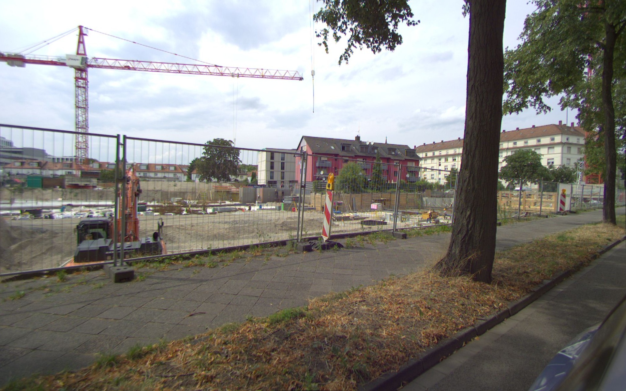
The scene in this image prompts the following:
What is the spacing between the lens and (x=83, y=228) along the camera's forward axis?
1118cm

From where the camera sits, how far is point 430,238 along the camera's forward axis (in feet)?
29.0

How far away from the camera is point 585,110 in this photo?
23.0 metres

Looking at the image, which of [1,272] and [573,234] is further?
[1,272]

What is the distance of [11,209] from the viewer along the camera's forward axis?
49609 mm

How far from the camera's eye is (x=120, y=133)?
4.66m

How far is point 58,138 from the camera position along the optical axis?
413 cm

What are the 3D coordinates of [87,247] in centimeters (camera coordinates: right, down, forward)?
(-683, 165, 1001)

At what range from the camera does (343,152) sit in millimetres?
79089

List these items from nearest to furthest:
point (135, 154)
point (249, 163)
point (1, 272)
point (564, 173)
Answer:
point (135, 154) → point (249, 163) → point (1, 272) → point (564, 173)

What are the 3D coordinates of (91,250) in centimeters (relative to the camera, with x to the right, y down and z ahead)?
(-671, 175, 1000)

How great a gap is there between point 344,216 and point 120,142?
4337 cm

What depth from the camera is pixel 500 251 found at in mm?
7240

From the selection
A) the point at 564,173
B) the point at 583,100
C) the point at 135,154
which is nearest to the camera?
the point at 135,154

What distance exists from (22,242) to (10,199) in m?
51.3

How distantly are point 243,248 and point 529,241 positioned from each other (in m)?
17.5

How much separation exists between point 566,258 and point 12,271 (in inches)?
836

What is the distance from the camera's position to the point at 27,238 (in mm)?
19775

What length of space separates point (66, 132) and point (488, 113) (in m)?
5.79

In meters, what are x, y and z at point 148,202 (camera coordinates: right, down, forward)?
(-30.99, 2.06, 62.42)

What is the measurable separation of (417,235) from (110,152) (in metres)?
7.72

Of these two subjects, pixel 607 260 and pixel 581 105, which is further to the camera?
pixel 581 105

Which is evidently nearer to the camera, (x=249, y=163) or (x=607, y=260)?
(x=249, y=163)
